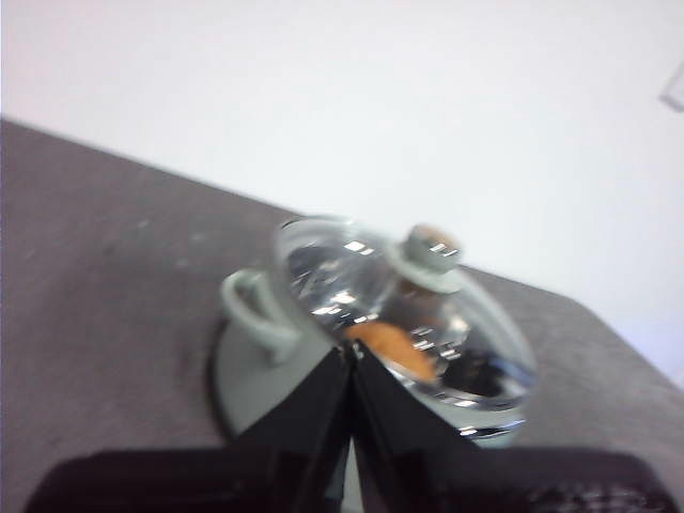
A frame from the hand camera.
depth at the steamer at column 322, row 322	31.0cm
